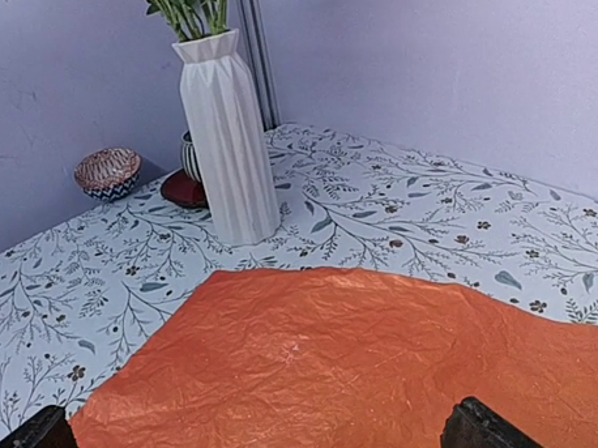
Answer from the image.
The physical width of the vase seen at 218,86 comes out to 0.076 metres.
